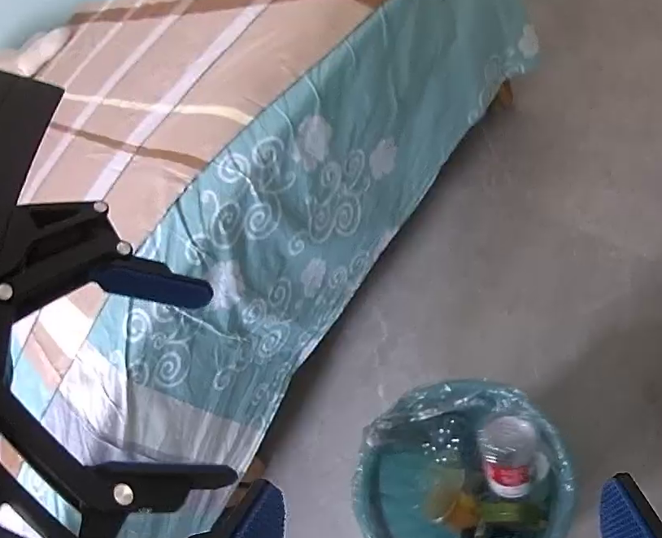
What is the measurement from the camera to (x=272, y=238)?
0.656 m

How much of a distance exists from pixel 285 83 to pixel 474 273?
477mm

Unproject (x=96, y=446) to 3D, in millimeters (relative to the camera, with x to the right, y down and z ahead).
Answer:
(-302, 200, 540)

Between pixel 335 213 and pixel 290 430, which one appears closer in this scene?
pixel 335 213

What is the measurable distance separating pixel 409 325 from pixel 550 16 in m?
0.922

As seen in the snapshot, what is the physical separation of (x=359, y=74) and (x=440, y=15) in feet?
0.632

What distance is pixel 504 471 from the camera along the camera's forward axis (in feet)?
1.710

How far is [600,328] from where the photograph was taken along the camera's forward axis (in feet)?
2.365

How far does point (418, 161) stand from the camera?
32.08 inches

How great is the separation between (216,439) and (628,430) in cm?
63.1

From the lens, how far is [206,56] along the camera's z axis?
0.748 m

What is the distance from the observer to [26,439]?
0.135 metres

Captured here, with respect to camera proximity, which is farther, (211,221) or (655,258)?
(655,258)

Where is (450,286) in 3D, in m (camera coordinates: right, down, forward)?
(0.213, 0.031, 0.875)

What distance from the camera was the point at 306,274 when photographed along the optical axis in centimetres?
72.8

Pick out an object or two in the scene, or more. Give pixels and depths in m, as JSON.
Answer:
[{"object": "green tin", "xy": [504, 513], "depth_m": 0.532}, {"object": "teal bag liner", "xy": [366, 478], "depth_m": 0.532}]

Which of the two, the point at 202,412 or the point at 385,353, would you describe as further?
the point at 385,353

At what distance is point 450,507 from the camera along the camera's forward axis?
579mm
